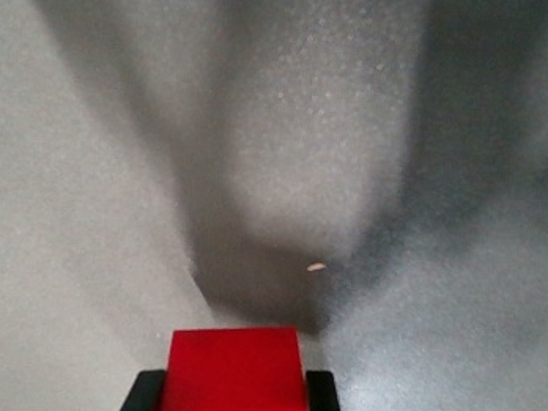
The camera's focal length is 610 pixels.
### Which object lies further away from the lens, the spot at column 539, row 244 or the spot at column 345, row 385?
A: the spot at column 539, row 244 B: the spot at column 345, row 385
B

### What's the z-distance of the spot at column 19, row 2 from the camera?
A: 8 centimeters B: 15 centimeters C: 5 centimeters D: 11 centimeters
D

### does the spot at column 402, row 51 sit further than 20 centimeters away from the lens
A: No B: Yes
A

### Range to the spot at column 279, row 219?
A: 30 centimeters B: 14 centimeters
B

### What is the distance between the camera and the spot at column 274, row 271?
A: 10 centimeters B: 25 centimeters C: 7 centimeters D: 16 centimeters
D

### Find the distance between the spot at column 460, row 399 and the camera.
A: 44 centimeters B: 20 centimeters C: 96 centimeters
B

